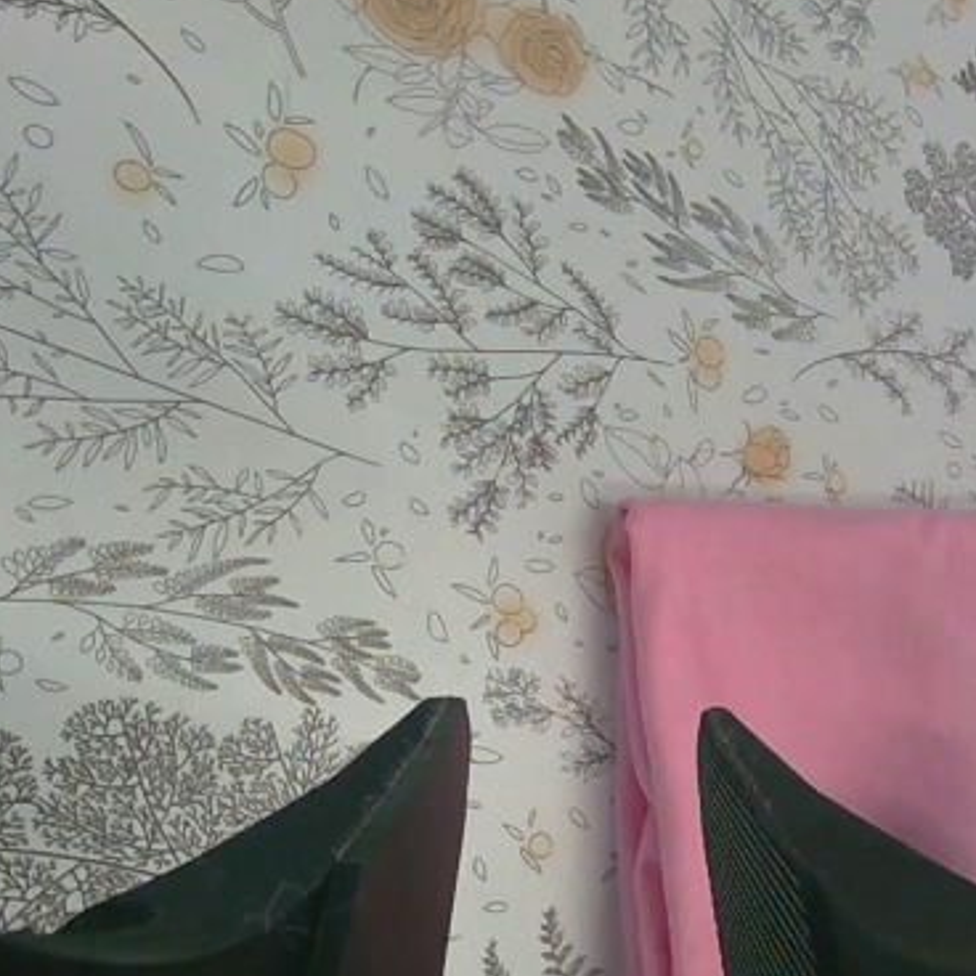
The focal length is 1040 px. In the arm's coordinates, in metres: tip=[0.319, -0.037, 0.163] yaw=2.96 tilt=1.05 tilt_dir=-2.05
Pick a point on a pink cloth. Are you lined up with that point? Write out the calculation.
Pink cloth: at (942, 667)
Going straight down, the gripper lands at: (331, 718)
Offset right in the image ≈ 0.201 m
Offset up in the image ≈ 0.018 m
Image right, in the arm's axes = (cos(yaw), sin(yaw)) = (cos(2.96), sin(2.96)) = (-0.984, 0.181)
Image up, in the arm's axes = (-sin(yaw), cos(yaw)) = (-0.181, -0.984)
Move = offset right × image right + offset up × image up = 0.201 × (-0.984, 0.181) + 0.018 × (-0.181, -0.984) = (-0.201, 0.019) m
Target = tip + move = (0.319, -0.037) + (-0.201, 0.019) = (0.118, -0.018) m
Length of the move = √((-0.201)² + 0.019²) = 0.202 m
Lined up (within 0.02 m)? 0.202 ≥ 0.02, so no
